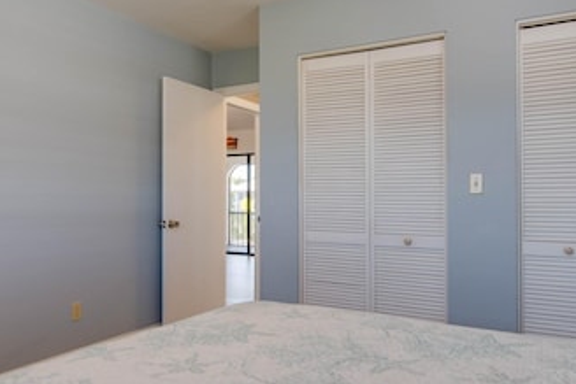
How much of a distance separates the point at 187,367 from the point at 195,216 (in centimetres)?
278

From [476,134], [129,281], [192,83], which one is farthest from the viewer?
[192,83]

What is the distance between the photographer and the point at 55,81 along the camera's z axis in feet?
9.90

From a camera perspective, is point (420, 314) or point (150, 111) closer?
point (420, 314)

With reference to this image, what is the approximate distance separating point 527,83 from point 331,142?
3.67ft

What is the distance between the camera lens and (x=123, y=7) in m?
3.35

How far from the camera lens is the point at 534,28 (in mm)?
2810

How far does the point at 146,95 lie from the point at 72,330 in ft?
5.61

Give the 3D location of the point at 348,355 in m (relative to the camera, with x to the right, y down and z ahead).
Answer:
(0.16, 0.44, 1.39)

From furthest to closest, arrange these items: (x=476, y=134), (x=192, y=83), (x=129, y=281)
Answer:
(x=192, y=83) > (x=129, y=281) > (x=476, y=134)

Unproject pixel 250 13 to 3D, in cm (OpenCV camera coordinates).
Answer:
(-27, -122, 353)

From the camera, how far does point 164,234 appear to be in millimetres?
3698

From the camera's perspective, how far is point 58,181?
303cm

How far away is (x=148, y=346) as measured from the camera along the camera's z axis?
1.41 m

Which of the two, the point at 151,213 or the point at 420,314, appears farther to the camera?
the point at 151,213

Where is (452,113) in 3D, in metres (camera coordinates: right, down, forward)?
(0.89, -0.43, 2.92)

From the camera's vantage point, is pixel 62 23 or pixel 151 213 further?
pixel 151 213

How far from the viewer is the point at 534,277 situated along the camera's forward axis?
2.77 metres

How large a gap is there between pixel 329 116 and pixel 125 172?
4.74 ft

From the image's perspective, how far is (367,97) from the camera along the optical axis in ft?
10.5

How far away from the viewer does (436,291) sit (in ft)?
9.80

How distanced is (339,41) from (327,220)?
111 centimetres

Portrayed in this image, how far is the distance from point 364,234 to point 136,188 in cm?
162
